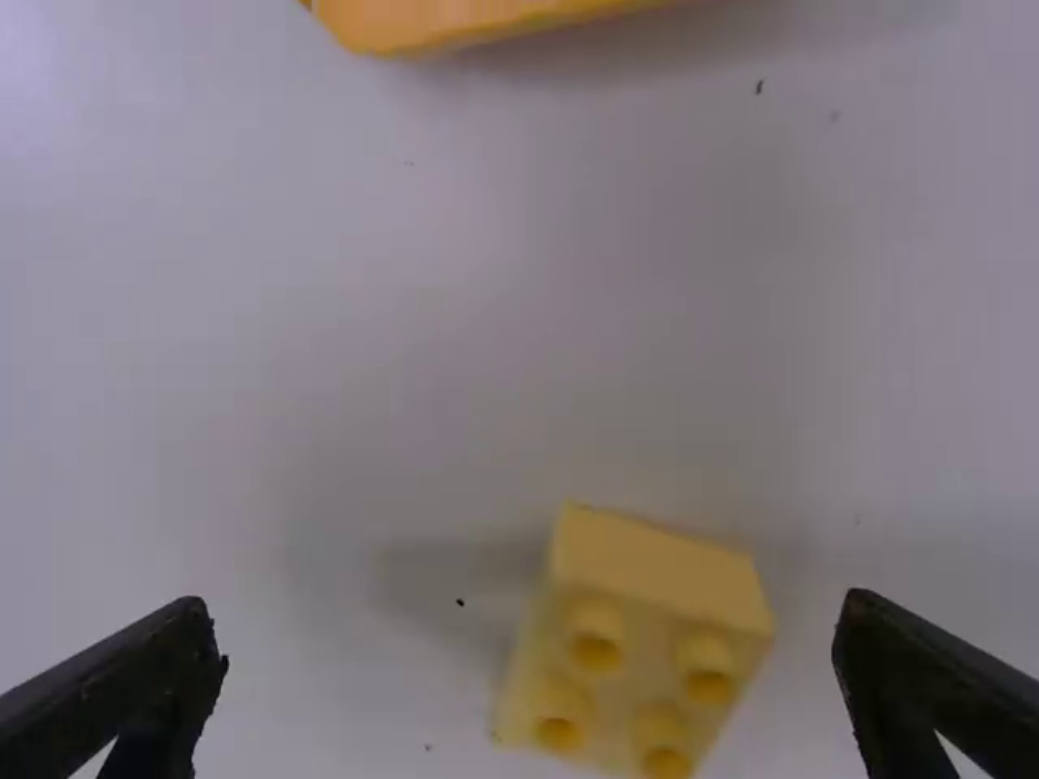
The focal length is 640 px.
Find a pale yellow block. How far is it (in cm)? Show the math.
Pixel: (637, 648)
Endpoints: (524, 616), (744, 689)
Size in the image = sqrt((744 - 524)^2 + (689 - 616)^2) = 232 px
Real size: about 3.2 cm
Depth = focal length * real size / size in the image = 640 * 3.2 / 232 = 8.8 cm
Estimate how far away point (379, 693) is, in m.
0.128
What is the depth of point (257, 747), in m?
0.139
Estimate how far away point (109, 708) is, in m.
0.072
